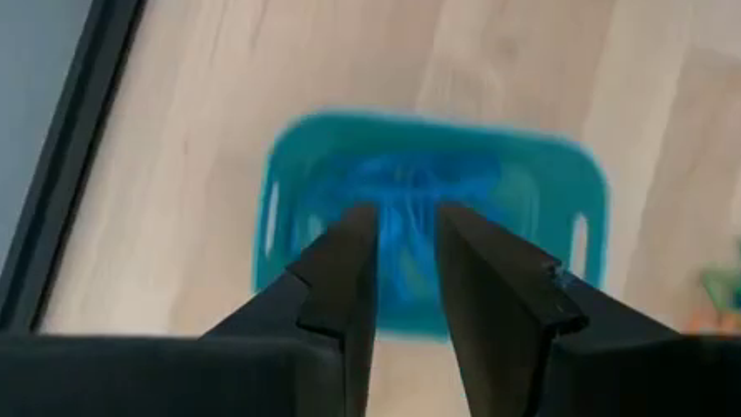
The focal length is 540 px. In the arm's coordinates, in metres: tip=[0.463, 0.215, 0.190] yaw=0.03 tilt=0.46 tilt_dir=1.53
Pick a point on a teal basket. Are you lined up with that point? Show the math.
Teal basket: pixel (550, 191)
Where the gripper would land: (366, 212)
Offset right in the picture ~ 0.096 m
Offset up in the picture ~ 0.011 m
Picture right, in the arm's axes = (cos(yaw), sin(yaw)) = (cos(0.03), sin(0.03)) = (1.000, 0.030)
Picture up, in the arm's axes = (-sin(yaw), cos(yaw)) = (-0.030, 1.000)
Move = offset right * picture right + offset up * picture up = 0.096 * (1.000, 0.030) + 0.011 * (-0.030, 1.000) = (0.096, 0.014) m
New position = tip + move = (0.463, 0.215) + (0.096, 0.014) = (0.559, 0.229) m
Distance to move = sqrt(0.096**2 + 0.014**2) = 0.097 m
Lined up (within 0.02 m)? 0.097 >= 0.02, so no
